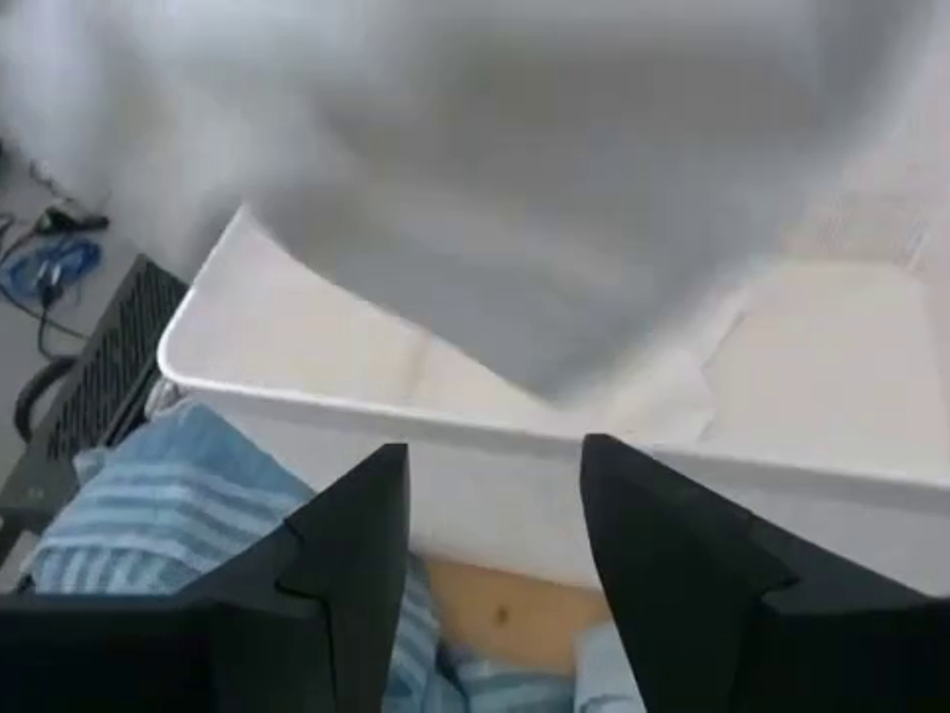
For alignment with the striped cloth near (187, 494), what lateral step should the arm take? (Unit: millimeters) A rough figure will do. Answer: 143 left
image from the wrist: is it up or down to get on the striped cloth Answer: down
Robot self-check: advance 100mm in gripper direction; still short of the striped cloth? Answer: yes
